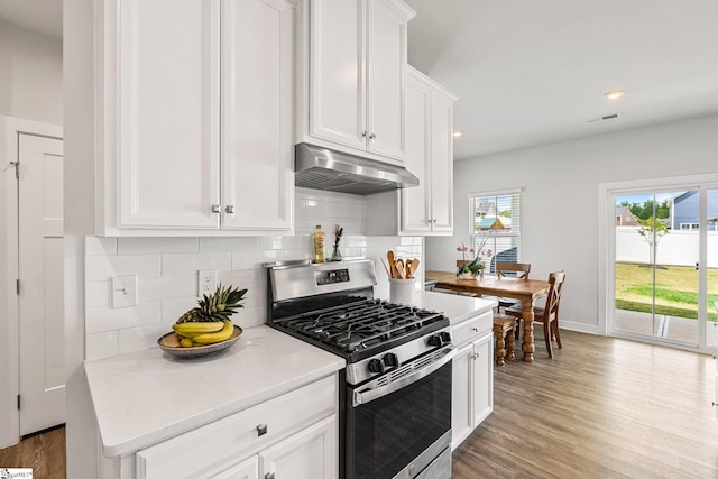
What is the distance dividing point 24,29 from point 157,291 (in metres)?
2.32

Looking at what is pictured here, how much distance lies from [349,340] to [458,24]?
212cm

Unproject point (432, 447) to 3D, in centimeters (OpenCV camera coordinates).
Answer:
(37, 105, 164)

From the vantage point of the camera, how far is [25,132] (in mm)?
2189

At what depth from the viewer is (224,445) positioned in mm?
951

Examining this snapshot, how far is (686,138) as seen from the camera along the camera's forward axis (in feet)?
12.6

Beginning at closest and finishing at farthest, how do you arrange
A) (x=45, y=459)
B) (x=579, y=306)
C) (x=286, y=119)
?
1. (x=286, y=119)
2. (x=45, y=459)
3. (x=579, y=306)

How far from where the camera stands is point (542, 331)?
4645 millimetres

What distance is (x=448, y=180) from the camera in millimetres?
2479

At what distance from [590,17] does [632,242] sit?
348cm

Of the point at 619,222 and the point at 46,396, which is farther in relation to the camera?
the point at 619,222

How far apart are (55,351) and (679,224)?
254 inches

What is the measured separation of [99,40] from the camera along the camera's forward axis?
1.07 m

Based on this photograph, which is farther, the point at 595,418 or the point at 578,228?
the point at 578,228

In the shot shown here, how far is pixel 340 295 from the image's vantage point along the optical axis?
6.57 ft

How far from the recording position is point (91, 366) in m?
1.20

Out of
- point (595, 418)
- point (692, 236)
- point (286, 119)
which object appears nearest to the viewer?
point (286, 119)

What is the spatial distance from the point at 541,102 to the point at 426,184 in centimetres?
210

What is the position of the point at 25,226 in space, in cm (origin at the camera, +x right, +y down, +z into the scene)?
(-227, -9, 220)

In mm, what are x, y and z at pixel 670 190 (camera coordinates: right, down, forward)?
(3872, -614, 4027)

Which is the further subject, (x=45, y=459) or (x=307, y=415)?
(x=45, y=459)

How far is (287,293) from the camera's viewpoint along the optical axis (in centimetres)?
173

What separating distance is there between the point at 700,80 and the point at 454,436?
369cm
